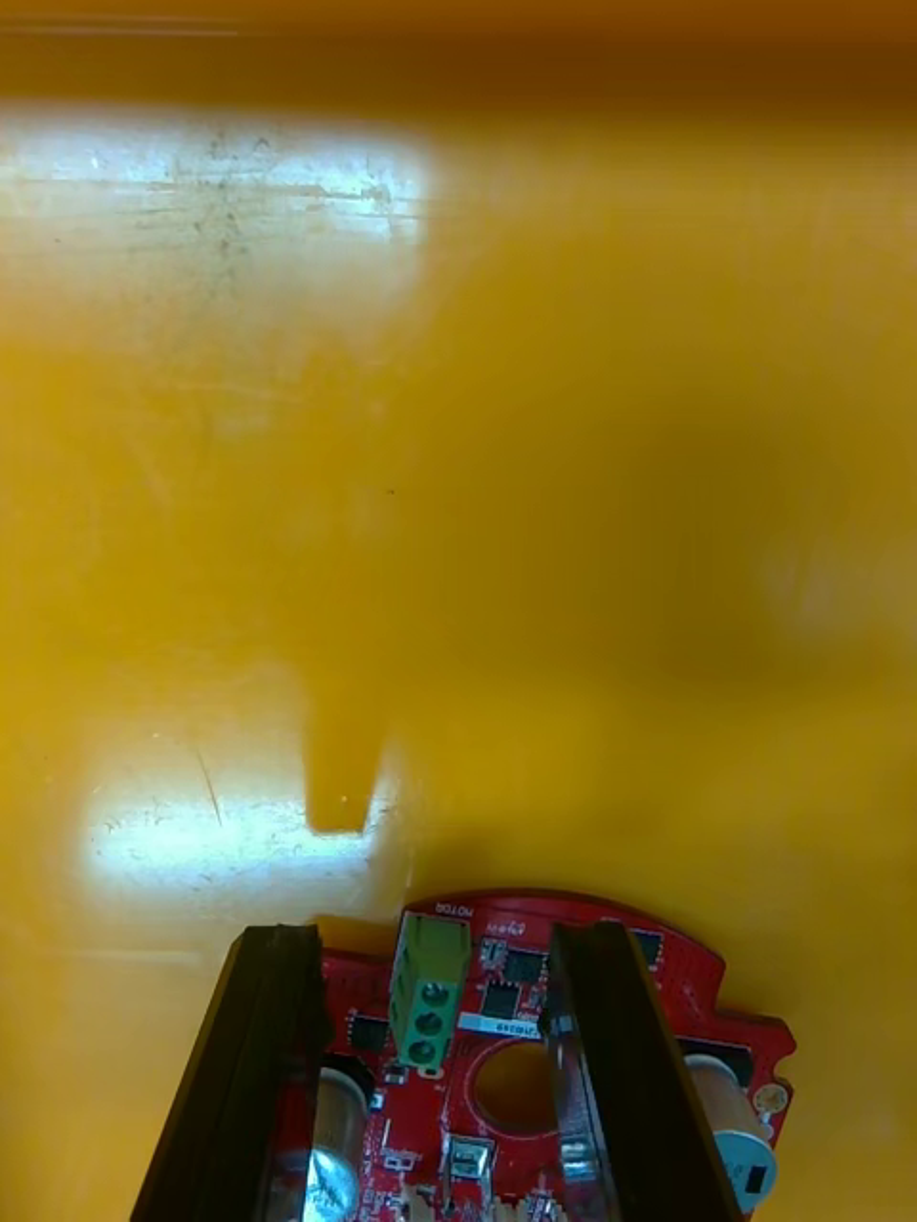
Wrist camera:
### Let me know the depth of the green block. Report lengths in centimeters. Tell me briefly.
Seen from the camera, the green block lies at a depth of 11.2 cm.

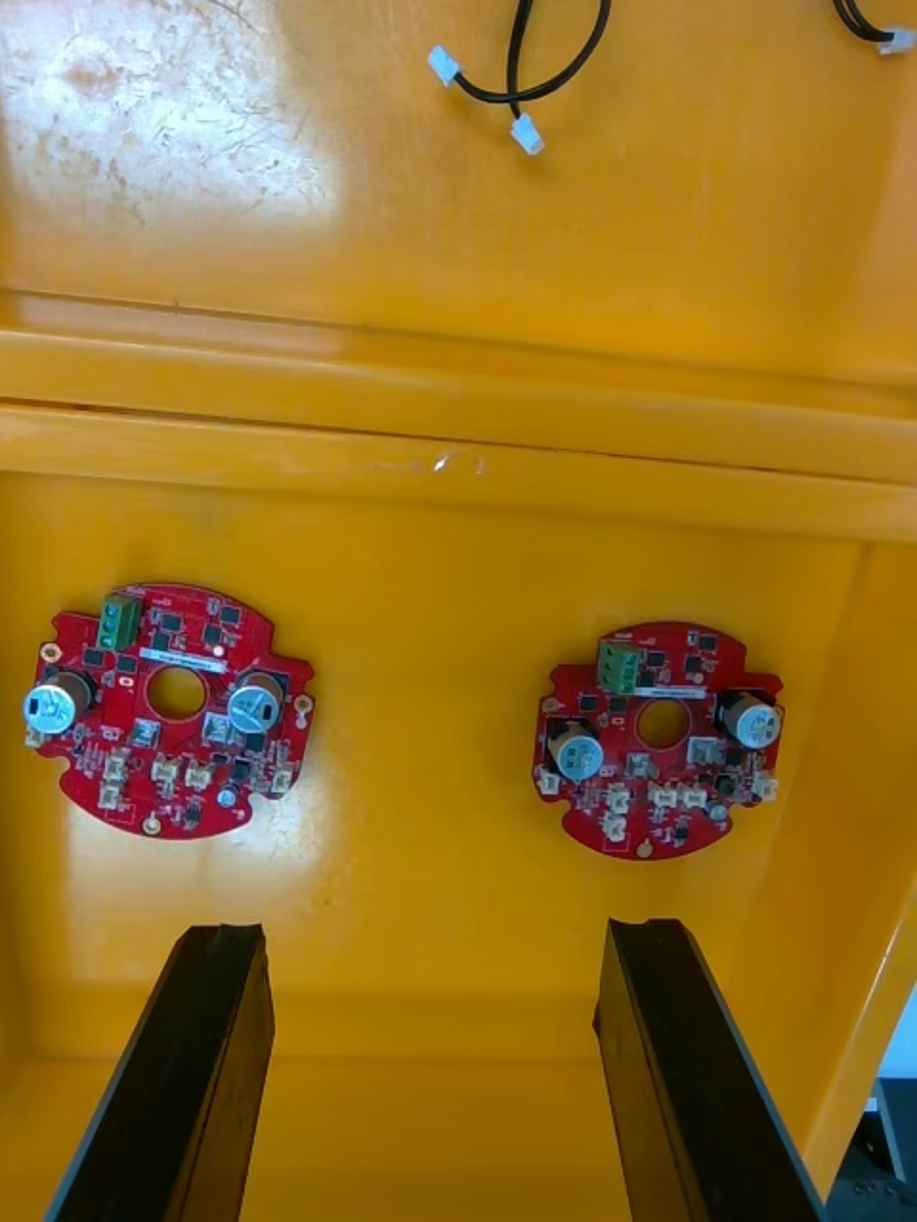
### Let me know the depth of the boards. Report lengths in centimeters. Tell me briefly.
Seen from the camera, the boards lies at a depth of 25.7 cm.

